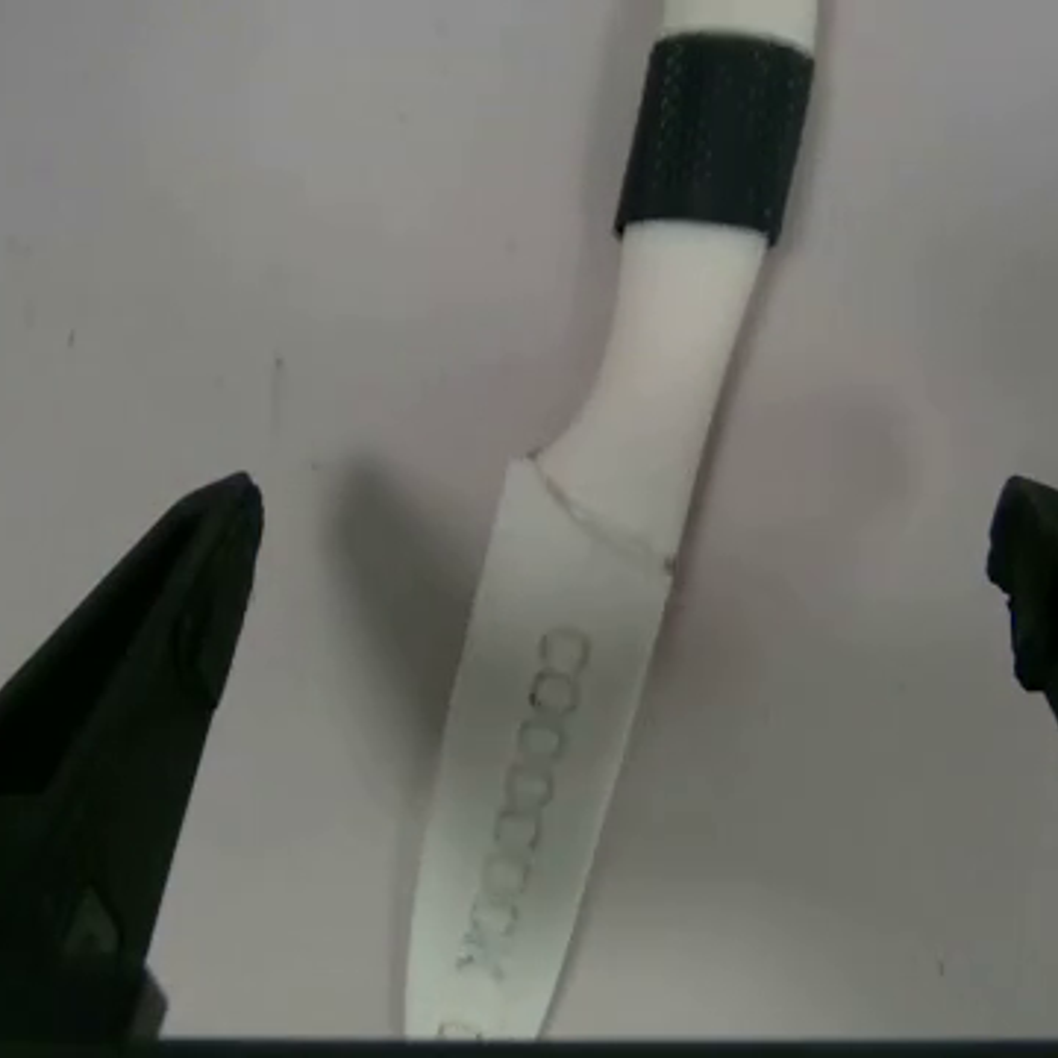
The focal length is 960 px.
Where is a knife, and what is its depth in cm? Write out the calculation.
Location: (592, 504)
Edge pixels: (503, 487), (680, 539)
Apparent size = √((680 − 503)² + (539 − 487)²) = 184 px
Real size ≈ 2.7 cm
Distance from the camera = focal length × real size / apparent size = 960 × 2.7 / 184 = 14.1 cm
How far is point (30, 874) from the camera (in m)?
0.067
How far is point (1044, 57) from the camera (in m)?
0.136
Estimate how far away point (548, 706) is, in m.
0.143
